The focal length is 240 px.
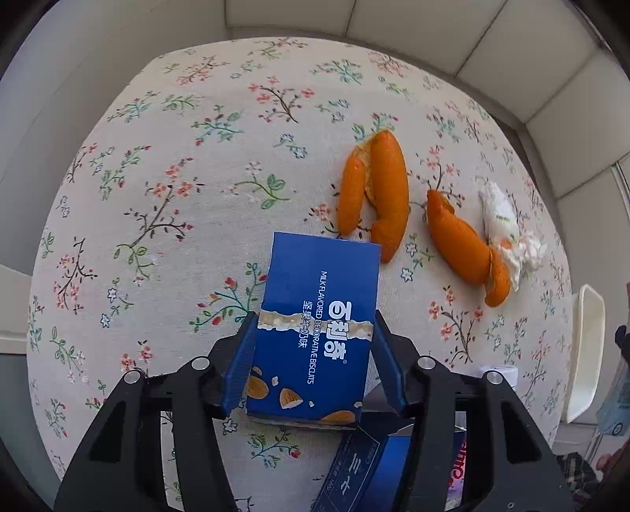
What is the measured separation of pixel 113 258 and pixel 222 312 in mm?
87

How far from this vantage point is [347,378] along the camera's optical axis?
0.10 m

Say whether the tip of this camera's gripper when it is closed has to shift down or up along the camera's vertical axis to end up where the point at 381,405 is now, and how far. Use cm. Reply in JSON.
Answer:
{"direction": "down", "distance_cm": 4.2}

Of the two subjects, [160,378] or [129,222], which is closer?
[160,378]

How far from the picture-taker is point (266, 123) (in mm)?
152

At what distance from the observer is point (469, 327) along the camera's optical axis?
0.15m

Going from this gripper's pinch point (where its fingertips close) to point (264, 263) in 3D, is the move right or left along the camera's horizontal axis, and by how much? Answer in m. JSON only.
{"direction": "left", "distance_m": 0.028}

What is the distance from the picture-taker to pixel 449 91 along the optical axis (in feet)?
0.71

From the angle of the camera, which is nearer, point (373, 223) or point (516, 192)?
point (373, 223)

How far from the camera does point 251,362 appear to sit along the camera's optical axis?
97mm

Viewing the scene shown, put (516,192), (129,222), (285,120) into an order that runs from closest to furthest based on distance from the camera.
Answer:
(129,222) < (285,120) < (516,192)

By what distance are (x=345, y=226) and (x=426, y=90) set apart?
0.20 meters

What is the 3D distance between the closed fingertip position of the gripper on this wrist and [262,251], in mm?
48

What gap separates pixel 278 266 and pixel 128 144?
16.7 centimetres

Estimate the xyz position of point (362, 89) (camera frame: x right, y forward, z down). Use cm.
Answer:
(4.2, 17.5, -14.9)

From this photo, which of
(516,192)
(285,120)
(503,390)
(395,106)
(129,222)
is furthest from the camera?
(516,192)

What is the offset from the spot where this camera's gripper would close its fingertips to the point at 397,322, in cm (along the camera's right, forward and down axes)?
(5.1, 0.9, 0.5)

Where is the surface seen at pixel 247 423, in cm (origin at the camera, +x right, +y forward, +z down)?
(-3.8, 11.1, 9.4)

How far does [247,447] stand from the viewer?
0.11m

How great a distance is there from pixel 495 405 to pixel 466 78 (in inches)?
38.13

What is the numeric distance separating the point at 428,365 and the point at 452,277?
10.1 centimetres

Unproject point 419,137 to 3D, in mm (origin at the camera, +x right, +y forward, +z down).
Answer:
(88, 173, -101)

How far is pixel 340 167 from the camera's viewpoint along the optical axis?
15.3 centimetres

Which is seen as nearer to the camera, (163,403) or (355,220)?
(163,403)

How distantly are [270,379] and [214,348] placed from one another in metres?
0.03

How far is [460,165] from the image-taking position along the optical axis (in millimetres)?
177

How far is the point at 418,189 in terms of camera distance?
0.528 ft
